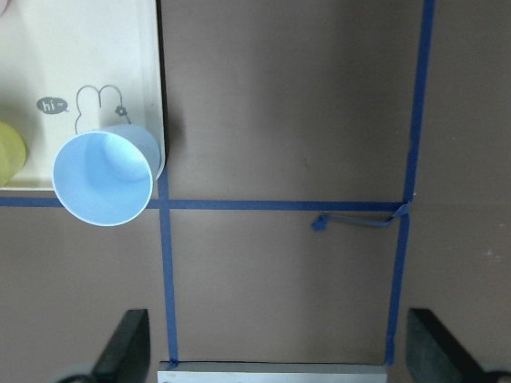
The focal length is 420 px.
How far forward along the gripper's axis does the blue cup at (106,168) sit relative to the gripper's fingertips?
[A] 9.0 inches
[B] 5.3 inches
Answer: A
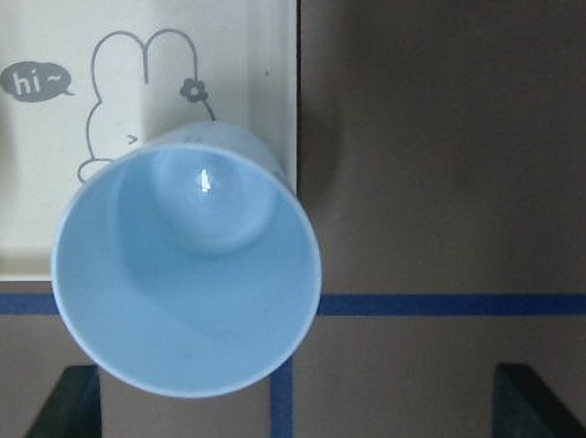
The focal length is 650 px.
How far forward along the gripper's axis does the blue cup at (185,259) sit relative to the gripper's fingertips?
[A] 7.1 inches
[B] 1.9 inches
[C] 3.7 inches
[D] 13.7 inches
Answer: C
